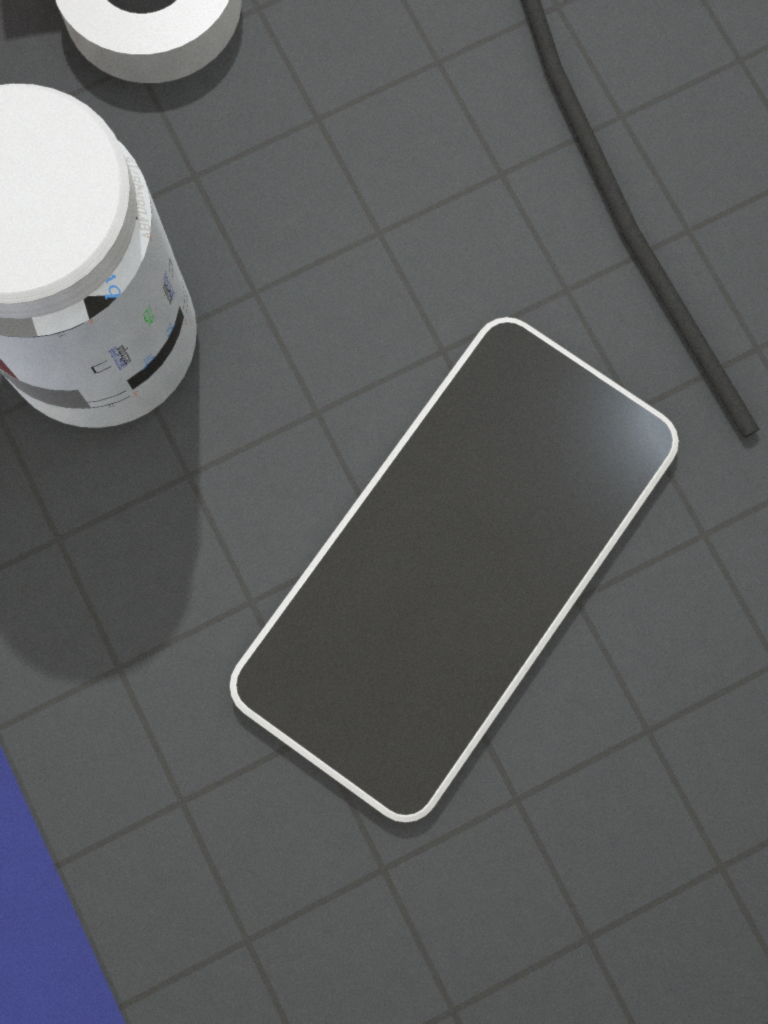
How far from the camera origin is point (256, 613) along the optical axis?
1.463ft

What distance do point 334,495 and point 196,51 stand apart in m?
0.15

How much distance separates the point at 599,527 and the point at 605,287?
81 mm

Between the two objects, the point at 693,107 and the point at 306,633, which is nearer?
the point at 306,633

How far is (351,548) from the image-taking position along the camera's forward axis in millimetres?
441

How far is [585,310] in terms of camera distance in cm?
46.5

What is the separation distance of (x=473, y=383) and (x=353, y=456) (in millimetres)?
44

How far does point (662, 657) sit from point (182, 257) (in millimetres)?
200

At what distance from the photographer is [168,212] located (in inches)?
18.59

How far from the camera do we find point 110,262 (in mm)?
354

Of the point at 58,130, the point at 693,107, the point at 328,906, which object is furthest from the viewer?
the point at 693,107

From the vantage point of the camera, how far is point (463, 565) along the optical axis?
17.33 inches

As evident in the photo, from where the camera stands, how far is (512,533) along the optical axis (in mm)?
442

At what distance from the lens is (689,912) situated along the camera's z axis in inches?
16.84

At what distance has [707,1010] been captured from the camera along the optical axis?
0.42 meters

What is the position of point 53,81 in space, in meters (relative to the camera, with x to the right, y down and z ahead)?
(-0.111, -0.144, 0.482)

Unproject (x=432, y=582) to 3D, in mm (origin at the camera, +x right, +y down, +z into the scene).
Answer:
(15, 22, 439)

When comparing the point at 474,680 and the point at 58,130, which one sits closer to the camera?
the point at 58,130

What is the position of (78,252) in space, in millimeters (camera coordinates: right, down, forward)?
(-74, -63, 347)

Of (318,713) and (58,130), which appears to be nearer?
(58,130)

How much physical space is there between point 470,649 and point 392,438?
0.07 meters

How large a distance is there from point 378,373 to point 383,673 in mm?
97

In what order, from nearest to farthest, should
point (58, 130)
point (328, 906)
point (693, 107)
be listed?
point (58, 130) < point (328, 906) < point (693, 107)
